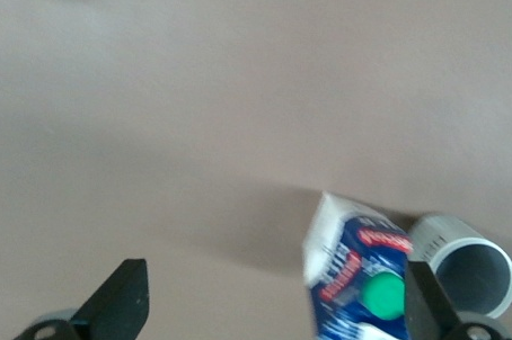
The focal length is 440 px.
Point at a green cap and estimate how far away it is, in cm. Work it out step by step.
Pixel: (384, 292)
Opposite edges: (382, 273), (382, 319)
Size in the image = 319 − 273 = 46 px
Actual size ≈ 3.3 cm
Depth = focal length × actual size ÷ size in the image = 440 × 3.3 ÷ 46 = 31.6 cm
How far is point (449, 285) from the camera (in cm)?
48.4
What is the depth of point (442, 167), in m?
0.50
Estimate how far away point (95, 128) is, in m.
0.49
